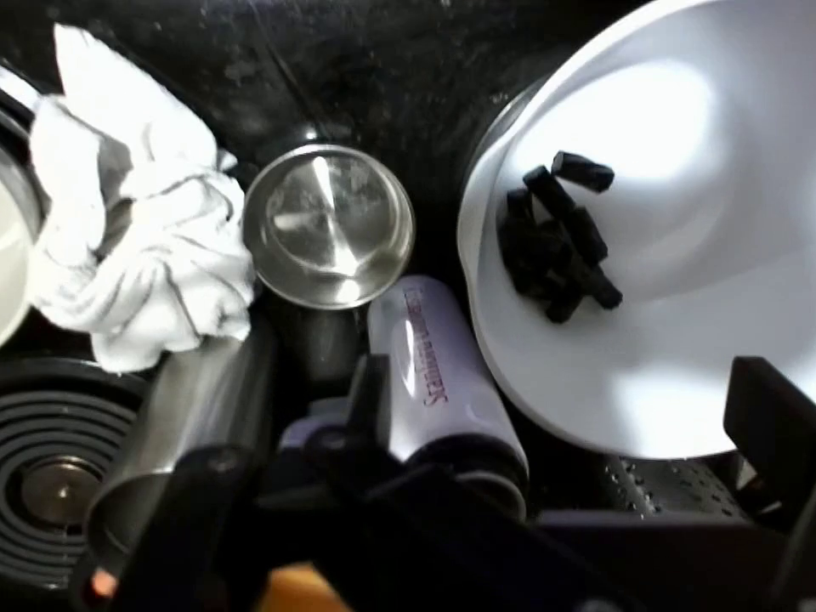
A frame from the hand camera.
In reality, the steel cup is 10.7 cm wide.
The white bowl at (708,255) and the steel cup at (330,226) are 27.2 cm apart.
The vector from the cloth at (146,229) to the bottle at (444,366) has a length of 17.9 cm.
